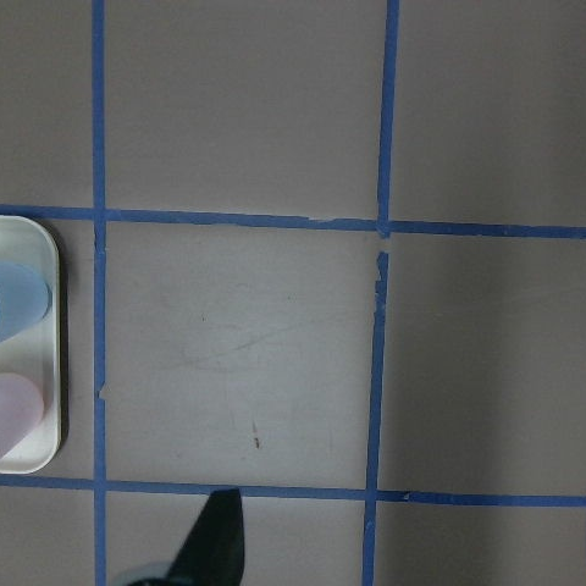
**Question:** What's the horizontal offset of the cup at (11, 293) from the tool tip in this view in inches?
**Answer:** 11.1 inches left or so.

**Question:** Determine if the end effector, advanced 20 inches along its pointing direction, would still be short of the cup at (11, 293).
**Answer:** no

